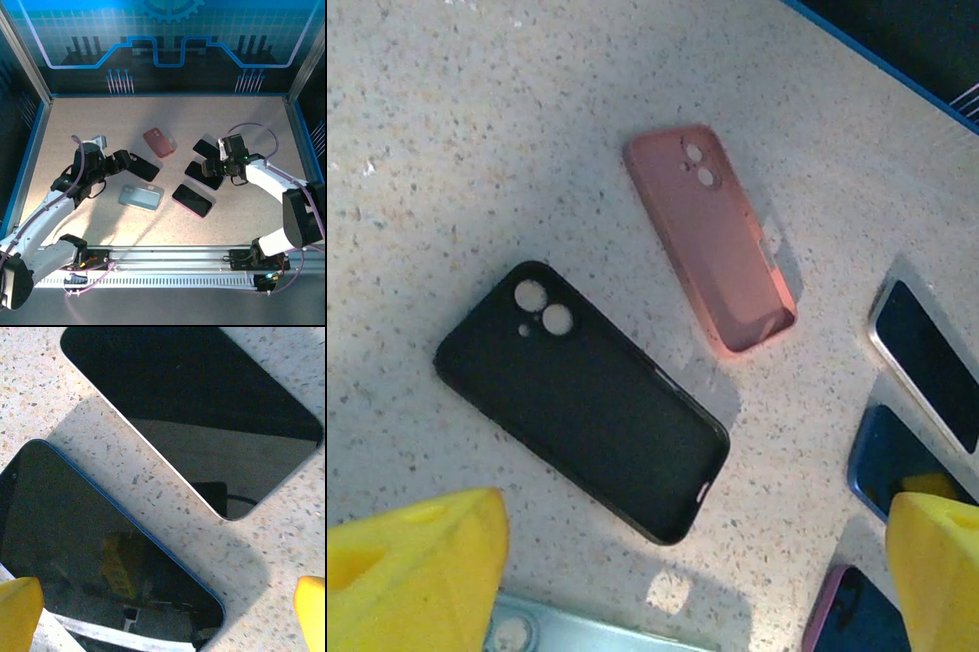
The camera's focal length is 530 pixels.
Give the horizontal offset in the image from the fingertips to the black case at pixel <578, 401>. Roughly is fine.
6 cm to the left
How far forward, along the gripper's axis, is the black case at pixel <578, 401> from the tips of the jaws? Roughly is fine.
15 cm
